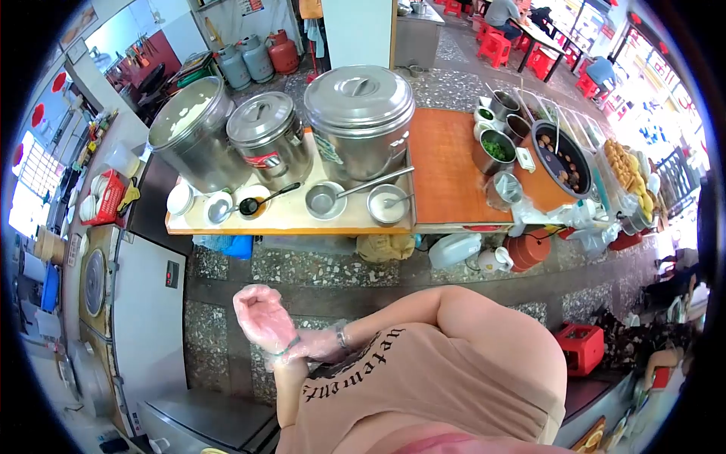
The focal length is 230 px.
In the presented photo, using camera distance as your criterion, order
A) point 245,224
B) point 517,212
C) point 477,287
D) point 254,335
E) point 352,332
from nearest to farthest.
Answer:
point 254,335, point 352,332, point 517,212, point 245,224, point 477,287

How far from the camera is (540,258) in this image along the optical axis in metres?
1.311

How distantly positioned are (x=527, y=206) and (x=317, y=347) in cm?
88.3

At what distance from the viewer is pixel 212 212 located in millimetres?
938

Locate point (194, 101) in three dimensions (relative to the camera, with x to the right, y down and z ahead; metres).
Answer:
(-0.810, -0.628, 0.771)

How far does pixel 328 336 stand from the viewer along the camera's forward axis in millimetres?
356

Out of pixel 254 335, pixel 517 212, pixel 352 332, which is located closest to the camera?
pixel 254 335

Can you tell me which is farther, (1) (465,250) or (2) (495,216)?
(1) (465,250)

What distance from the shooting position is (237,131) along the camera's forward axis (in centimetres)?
70.5

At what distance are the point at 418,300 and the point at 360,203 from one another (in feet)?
2.043

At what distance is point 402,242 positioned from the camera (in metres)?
1.010

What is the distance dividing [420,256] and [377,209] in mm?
695

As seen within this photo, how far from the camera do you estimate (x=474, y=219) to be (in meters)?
0.806

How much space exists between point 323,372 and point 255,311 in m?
0.148

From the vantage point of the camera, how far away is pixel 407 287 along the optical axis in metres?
1.484

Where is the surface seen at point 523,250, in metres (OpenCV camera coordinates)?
(1.087, 0.130, 1.296)

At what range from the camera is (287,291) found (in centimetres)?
145.6

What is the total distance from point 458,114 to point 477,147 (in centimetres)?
19.4

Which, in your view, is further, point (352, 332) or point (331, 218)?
point (331, 218)

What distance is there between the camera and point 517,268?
145.4cm

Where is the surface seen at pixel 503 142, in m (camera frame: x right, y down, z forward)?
(0.618, -0.388, 0.830)

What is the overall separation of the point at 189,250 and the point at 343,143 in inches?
58.54
